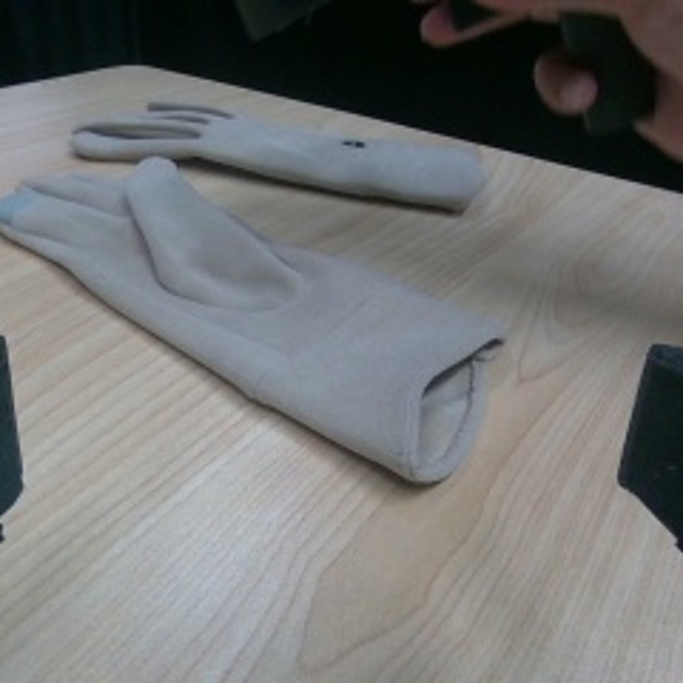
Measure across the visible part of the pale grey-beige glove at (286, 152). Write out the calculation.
True size ≈ 24.1 cm
Opposite edges: (88, 124), (483, 180)
Apparent size = √((483 − 88)² + (180 − 124)²) = 399 px
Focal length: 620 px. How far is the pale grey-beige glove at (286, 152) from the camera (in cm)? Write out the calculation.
Depth = focal length × true size / apparent size = 620 × 24.1 / 399 = 37.4 cm
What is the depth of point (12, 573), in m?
0.146
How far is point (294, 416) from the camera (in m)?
0.195
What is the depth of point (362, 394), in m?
0.206
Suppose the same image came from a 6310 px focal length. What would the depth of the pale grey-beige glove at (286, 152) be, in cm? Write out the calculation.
Depth = focal length × true size / apparent size = 6310 × 24.1 / 399 = 381.1 cm
